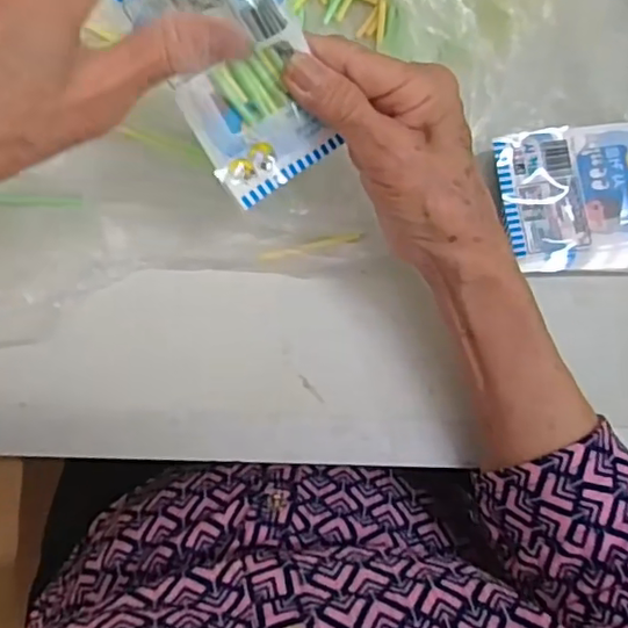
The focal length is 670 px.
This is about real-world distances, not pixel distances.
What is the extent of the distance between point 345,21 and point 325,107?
0.121 m

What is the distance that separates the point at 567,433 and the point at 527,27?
20.2 centimetres

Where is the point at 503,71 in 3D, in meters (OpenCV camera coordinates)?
(0.101, -0.129, 0.338)

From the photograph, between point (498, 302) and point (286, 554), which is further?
point (286, 554)

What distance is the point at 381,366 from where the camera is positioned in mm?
369

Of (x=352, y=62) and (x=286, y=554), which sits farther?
(x=286, y=554)

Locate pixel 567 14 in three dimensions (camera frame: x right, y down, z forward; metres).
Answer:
(0.131, -0.155, 0.324)

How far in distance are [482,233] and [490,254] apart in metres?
0.012

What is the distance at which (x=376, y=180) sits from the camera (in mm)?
280

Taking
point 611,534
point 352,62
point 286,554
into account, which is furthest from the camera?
point 286,554

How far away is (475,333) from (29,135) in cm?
20.4

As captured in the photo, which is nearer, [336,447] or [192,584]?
[192,584]

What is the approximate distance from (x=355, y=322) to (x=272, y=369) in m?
0.052

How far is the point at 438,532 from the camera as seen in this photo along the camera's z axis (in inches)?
15.69

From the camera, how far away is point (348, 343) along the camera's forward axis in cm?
36.8

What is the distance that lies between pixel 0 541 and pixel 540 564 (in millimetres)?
381

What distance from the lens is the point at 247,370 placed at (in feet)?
1.204

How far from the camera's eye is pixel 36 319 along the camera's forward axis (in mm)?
359

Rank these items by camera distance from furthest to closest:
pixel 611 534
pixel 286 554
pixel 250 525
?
pixel 250 525, pixel 286 554, pixel 611 534

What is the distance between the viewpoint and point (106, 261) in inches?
14.10

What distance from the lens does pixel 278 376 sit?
1.200ft

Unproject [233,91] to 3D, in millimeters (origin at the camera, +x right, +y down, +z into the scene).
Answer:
(-33, -95, 279)

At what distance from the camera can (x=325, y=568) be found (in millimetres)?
332
